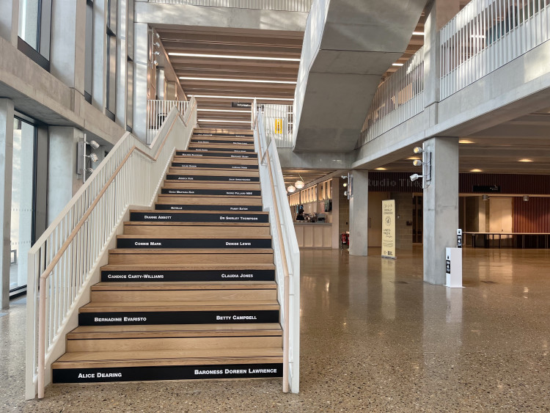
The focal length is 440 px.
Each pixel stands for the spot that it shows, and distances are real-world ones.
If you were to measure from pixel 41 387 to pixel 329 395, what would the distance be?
2.10 m

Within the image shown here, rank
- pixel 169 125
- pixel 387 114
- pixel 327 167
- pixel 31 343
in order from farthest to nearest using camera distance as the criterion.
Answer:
pixel 327 167 > pixel 387 114 > pixel 169 125 > pixel 31 343

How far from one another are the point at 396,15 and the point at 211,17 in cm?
762

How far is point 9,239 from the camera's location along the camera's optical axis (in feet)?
20.4

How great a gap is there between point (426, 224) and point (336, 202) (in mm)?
8839

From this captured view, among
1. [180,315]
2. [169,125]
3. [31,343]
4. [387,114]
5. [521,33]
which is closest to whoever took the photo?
[31,343]

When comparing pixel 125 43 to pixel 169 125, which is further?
pixel 125 43

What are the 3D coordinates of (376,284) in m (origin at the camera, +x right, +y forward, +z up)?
(1.91, 8.31, -1.48)

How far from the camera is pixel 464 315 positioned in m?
5.80

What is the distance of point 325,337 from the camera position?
474cm

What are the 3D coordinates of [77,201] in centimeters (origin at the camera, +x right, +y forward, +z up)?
(-186, 415, 5)

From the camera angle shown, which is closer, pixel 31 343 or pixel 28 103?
pixel 31 343

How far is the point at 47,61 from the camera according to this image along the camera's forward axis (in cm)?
782

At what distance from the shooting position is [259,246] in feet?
17.4

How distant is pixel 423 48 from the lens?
870cm

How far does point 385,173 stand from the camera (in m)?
17.2

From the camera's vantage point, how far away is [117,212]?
17.5 ft

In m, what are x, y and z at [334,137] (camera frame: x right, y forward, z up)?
(1.67, 12.30, 1.92)

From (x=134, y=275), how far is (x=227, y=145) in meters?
5.75

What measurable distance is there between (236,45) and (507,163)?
9.95 metres

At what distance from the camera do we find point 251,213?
20.1ft

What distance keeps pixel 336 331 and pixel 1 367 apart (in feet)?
10.7

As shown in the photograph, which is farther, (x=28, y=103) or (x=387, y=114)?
(x=387, y=114)
